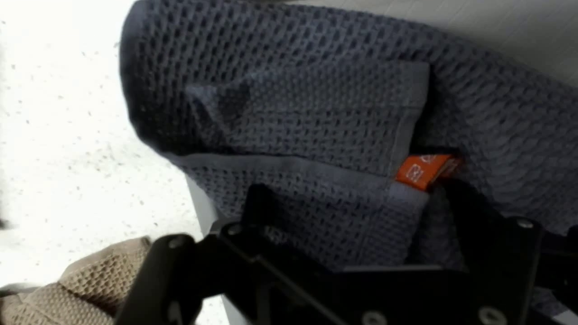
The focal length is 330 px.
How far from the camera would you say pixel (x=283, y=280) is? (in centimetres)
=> The camera is 8.4 cm from pixel (x=283, y=280).
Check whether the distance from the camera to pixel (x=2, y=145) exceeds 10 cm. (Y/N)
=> Y
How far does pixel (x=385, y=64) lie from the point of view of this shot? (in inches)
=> About 5.0 in from the camera.
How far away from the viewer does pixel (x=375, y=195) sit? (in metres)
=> The depth is 0.138 m.
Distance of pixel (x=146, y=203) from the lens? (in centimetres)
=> Around 20.5 cm.
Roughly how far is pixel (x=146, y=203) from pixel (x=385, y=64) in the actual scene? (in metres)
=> Somewhere around 0.163 m.
